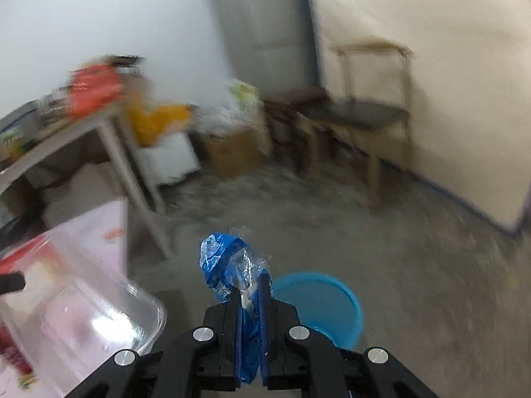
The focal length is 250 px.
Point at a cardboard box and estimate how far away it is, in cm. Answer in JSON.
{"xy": [230, 148], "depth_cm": 150.3}
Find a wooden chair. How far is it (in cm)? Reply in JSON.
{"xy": [371, 111], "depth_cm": 92.4}
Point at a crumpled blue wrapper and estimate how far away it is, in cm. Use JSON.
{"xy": [222, 260], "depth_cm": 13.7}
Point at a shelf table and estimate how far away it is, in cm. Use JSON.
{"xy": [56, 144], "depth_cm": 71.1}
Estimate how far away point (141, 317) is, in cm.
32.8
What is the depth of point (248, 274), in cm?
10.8
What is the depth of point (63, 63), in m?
1.363
